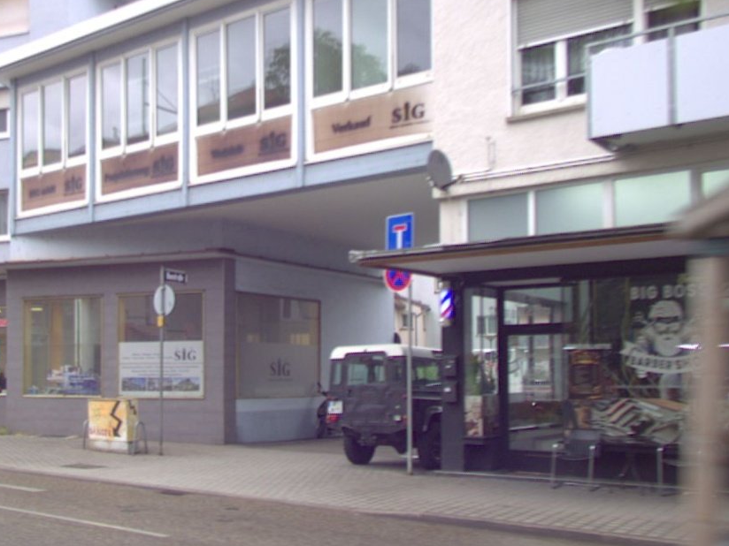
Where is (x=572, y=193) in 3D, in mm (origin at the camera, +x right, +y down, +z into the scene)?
(2920, -1072, 13376)

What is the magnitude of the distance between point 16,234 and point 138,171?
4338 mm

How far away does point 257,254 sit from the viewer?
2064 centimetres

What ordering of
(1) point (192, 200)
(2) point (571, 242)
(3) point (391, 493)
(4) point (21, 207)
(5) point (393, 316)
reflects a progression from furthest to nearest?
(5) point (393, 316), (4) point (21, 207), (1) point (192, 200), (3) point (391, 493), (2) point (571, 242)

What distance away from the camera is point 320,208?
18527mm

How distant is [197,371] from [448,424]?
6403 mm

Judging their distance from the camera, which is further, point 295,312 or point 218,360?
point 295,312

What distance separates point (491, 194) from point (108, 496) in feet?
23.6

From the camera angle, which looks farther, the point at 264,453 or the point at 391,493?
the point at 264,453

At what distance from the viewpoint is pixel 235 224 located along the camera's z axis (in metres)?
20.0

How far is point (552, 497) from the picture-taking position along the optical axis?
11.8m

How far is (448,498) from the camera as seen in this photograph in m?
11.6

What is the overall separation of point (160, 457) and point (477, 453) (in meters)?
6.44

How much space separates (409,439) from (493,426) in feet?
6.19

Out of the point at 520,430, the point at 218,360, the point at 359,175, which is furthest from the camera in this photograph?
the point at 218,360

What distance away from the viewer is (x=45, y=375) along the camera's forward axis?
2177cm

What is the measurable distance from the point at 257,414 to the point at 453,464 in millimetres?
7425

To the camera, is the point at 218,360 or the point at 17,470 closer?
the point at 17,470

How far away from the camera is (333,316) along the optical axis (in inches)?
915

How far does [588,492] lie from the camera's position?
40.3 feet

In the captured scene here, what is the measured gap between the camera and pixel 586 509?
35.1 feet

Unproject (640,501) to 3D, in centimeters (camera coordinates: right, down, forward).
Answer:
(339, 279, 1147)

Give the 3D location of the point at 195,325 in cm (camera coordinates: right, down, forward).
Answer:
(-446, 133, 2298)
